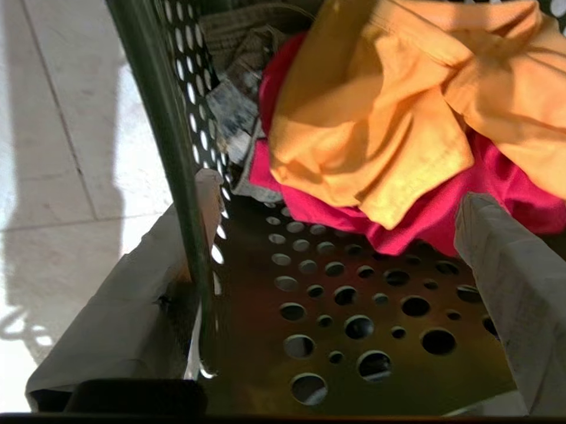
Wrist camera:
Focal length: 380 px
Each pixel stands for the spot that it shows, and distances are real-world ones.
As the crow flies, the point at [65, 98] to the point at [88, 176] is 94 millimeters.
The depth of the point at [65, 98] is 444 millimeters.
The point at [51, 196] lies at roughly 489 millimeters from the camera.
